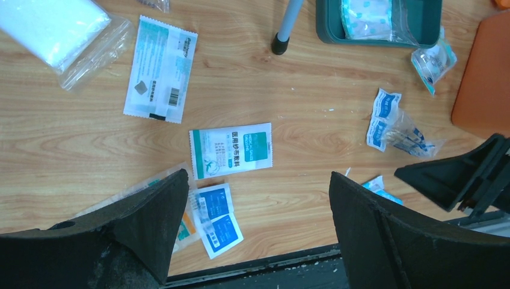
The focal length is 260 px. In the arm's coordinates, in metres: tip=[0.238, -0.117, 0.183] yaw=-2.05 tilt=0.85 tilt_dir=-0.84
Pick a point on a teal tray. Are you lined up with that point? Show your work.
Teal tray: at (424, 26)
Where the gripper would land if lowered vertically: (202, 145)
Error right in the picture ≈ 0.349 m
Error up in the picture ≈ 0.183 m
Picture right, in the arm's axes = (cos(yaw), sin(yaw)) = (cos(-2.05), sin(-2.05)) = (-0.461, -0.887)
Picture up, in the arm's axes = (-sin(yaw), cos(yaw)) = (0.887, -0.461)
Move = error right · picture right + error up · picture up = 0.349 · (-0.461, -0.887) + 0.183 · (0.887, -0.461) = (0.001, -0.394) m
Target = tip + move = (0.238, -0.117) + (0.001, -0.394) = (0.239, -0.511) m
Length of the move = √(0.001² + (-0.394)²) = 0.394 m
Lined up (within 0.02 m)? 0.394 ≥ 0.02, so no
